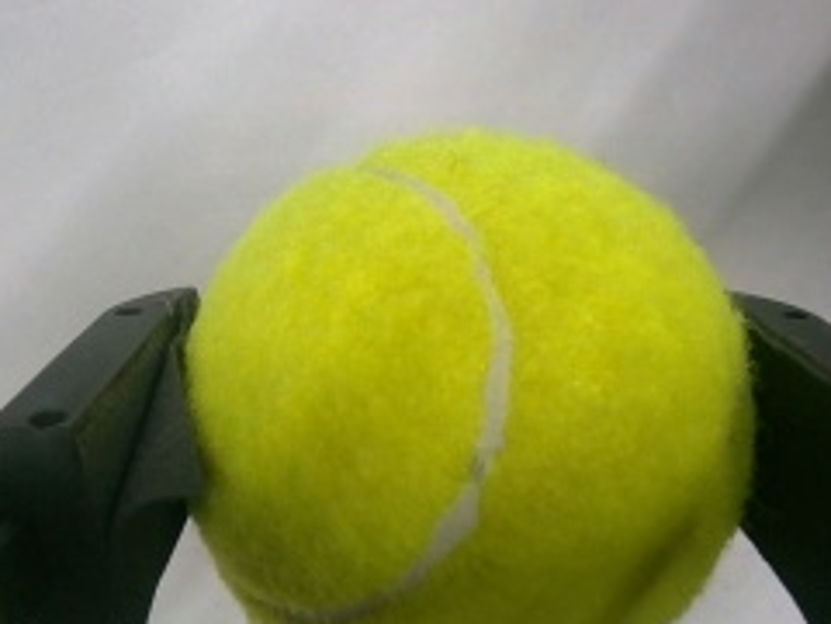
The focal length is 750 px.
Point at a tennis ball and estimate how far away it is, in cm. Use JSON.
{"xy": [469, 390], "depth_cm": 7.1}
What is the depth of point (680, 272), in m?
0.081
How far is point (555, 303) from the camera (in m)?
0.073
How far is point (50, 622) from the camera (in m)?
0.076
